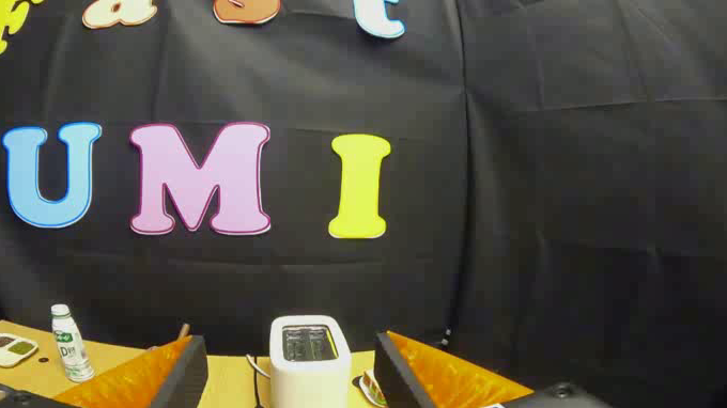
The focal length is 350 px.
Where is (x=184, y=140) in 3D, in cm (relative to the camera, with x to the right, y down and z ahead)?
(-48.2, -19.7, 82.2)

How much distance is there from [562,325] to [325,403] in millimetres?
715

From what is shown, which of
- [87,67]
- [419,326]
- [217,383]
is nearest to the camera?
[217,383]

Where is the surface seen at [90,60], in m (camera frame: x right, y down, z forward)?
(-0.778, -0.487, 0.676)

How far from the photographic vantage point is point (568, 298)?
2.651ft

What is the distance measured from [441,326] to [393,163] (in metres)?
0.686

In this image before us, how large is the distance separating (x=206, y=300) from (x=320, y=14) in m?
1.109

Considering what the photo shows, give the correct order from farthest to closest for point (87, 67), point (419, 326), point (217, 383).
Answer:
point (419, 326) > point (87, 67) > point (217, 383)

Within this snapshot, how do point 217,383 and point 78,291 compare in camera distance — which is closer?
point 217,383

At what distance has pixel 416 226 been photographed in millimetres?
1130

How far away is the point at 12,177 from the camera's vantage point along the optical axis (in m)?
0.598

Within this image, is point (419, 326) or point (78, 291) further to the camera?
point (419, 326)

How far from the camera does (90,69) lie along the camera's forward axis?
68.1 centimetres

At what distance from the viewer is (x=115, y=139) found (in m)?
0.742

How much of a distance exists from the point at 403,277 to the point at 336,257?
253 mm

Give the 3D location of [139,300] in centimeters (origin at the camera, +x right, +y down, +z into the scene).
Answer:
(-61.8, 32.9, 78.3)

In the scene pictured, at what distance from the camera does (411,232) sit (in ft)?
3.680

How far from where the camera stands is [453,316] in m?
1.158

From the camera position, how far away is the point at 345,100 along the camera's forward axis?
1.025 metres

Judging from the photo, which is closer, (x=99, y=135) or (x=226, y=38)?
(x=99, y=135)

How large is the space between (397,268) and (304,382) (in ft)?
2.223

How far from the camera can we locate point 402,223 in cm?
110.6

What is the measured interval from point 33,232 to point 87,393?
1.051 meters
